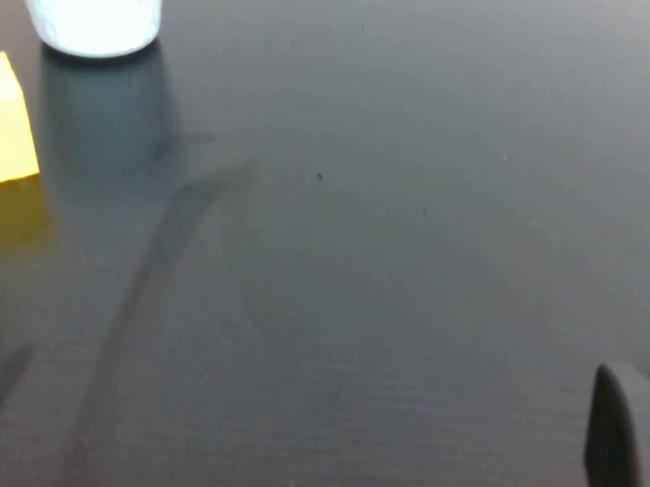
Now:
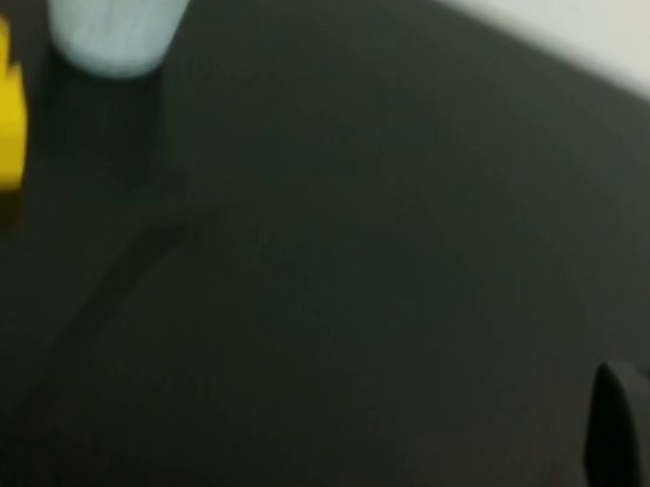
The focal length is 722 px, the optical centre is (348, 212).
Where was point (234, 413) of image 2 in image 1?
[334, 344]
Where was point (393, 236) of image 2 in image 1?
[451, 147]
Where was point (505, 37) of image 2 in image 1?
out of view
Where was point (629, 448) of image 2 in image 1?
on the gripper
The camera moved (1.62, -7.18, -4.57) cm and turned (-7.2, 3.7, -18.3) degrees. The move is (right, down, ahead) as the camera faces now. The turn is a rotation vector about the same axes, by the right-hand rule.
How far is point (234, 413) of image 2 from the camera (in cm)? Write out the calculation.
Match in image 1: (334, 344)
Lens distortion: small
Without the rotation = (334, 344) rotated by (7.2, -3.7, 18.3) degrees = (262, 235)
Shift in y = 235 - 413 = -178 px
Pixels from centre = 235 - 212 = 23 px
Depth = (focal length × move down - pixels from centre × move ahead) / shift = (722 × (-7.18) - 23 × (-4.57)) / (-178) = (-5183.96 - (-105.11)) / (-178) = -5078.85 / (-178) = 28.5 cm
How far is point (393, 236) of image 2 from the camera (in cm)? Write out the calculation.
Match in image 1: (451, 147)
Lens distortion: small
Without the rotation = (451, 147) rotated by (7.2, -3.7, 18.3) degrees = (436, 85)
Shift in y = 85 - 236 = -151 px
Pixels from centre = 85 - 212 = -127 px
Depth = (focal length × move down - pixels from centre × move ahead) / shift = (722 × (-7.18) - (-127) × (-4.57)) / (-151) = (-5183.96 - 580.39) / (-151) = -5764.35 / (-151) = 38.2 cm
